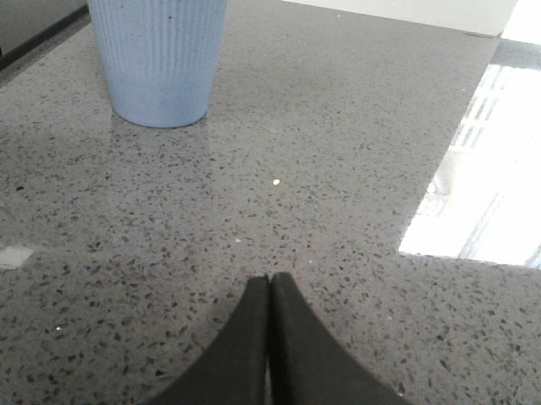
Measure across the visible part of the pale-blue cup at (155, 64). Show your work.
True size ~ 5.9 cm
Edges: (102, 64), (215, 64)
Apparent size = 215 - 102 = 113 px
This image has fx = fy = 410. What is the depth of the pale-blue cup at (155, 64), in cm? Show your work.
Distance = focal length * true size / apparent size = 410 * 5.9 / 113 = 21.4 cm
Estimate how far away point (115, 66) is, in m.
0.213
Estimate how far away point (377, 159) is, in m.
0.247
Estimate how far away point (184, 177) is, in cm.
20.2
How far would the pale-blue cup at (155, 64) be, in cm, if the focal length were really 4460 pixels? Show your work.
Distance = focal length * true size / apparent size = 4460 * 5.9 / 113 = 232.9 cm
